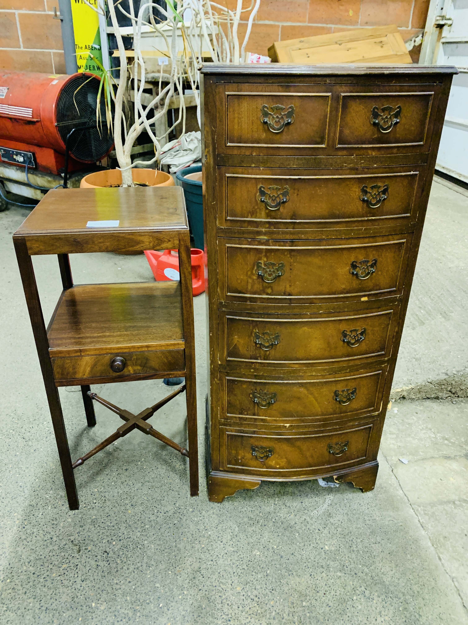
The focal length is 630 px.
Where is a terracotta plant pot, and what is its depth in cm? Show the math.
Pixel: (117, 178)
Edges: (81, 180), (172, 178)
Span in pixels = sqrt((172 - 81)^2 + (180 - 178)^2) = 91 px
Real span: about 40.3 cm
Distance from the camera = focal length * real span / span in pixels = 630 * 40.3 / 91 = 279.0 cm
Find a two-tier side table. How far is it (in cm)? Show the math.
Pixel: (113, 309)
Edges: (78, 507), (100, 189)
Span in pixels = sqrt((100 - 78)^2 + (507 - 189)^2) = 319 px
Real span: about 73.2 cm
Distance from the camera = focal length * real span / span in pixels = 630 * 73.2 / 319 = 144.6 cm
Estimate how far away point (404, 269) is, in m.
1.427
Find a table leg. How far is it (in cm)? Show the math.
Pixel: (45, 367)
Edges: (17, 238), (75, 508)
Span in pixels = sqrt((75 - 17)^2 + (508 - 238)^2) = 276 px
Real span: about 61.8 cm
Distance from the camera = focal length * real span / span in pixels = 630 * 61.8 / 276 = 141.1 cm
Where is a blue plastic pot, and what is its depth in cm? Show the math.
Pixel: (193, 202)
Edges: (188, 167), (200, 249)
Span in pixels = sqrt((200 - 188)^2 + (249 - 167)^2) = 83 px
Real span: about 33.8 cm
Distance from the camera = focal length * real span / span in pixels = 630 * 33.8 / 83 = 256.6 cm
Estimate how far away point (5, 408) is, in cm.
188.8
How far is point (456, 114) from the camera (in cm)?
335.7
